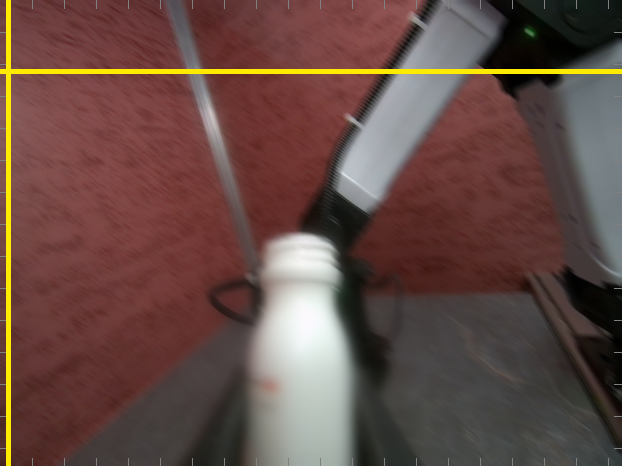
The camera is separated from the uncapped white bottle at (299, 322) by 7.8 cm.
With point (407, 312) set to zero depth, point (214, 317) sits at 17.8 cm.
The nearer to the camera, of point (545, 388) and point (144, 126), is point (545, 388).
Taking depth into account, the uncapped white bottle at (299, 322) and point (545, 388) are 42.8 cm apart.
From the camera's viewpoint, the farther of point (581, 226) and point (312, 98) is point (312, 98).
